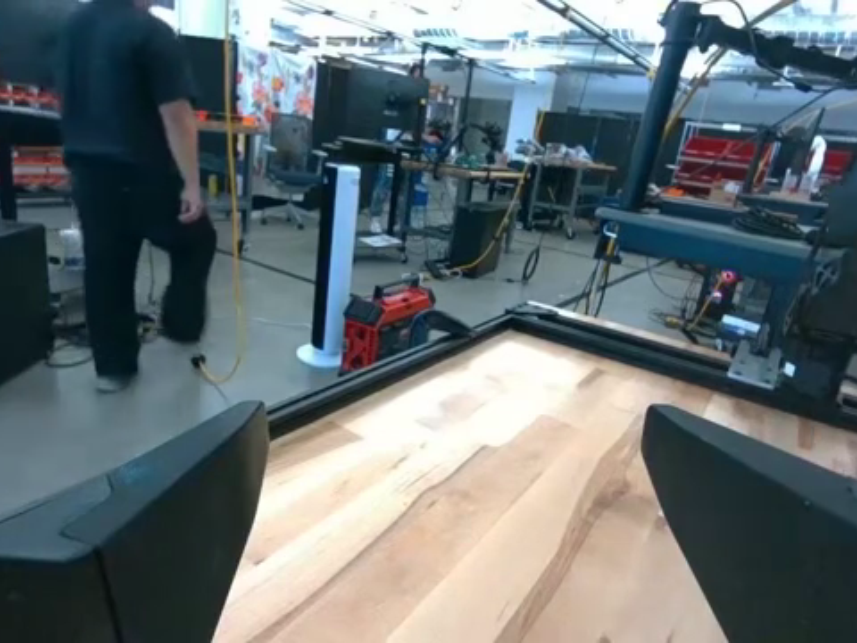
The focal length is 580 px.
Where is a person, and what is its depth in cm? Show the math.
Position in the image: (122, 179)
Endpoints: (75, 199), (199, 182)
Apparent span = √((199 − 75)² + (199 − 182)²) = 125 px
Real span ≈ 40.9 cm
Depth = focal length × real span / apparent span = 580 × 40.9 / 125 = 189.8 cm
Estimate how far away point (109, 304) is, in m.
2.05
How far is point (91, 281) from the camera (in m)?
2.02
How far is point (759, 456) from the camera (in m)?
0.08
